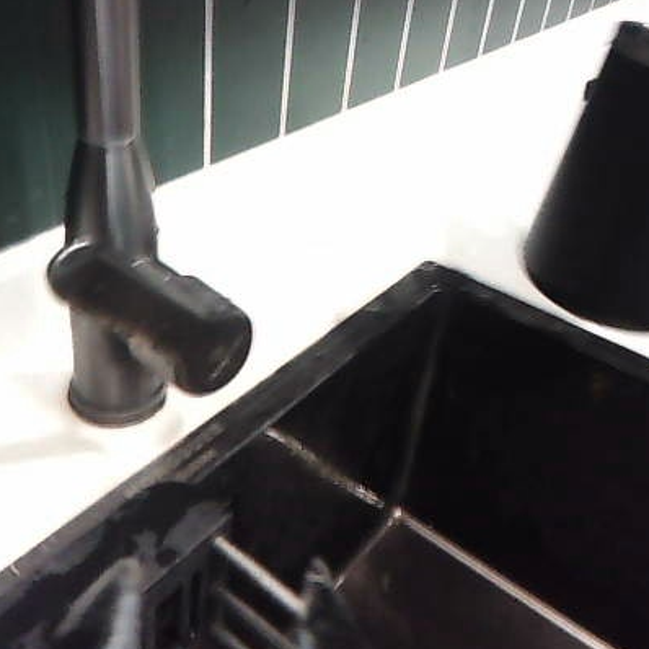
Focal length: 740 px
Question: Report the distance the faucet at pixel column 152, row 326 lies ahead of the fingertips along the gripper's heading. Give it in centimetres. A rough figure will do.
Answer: 15 centimetres.

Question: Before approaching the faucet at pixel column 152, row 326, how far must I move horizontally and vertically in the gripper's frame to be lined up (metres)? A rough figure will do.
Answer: 0.04 metres left, 0.05 metres down.

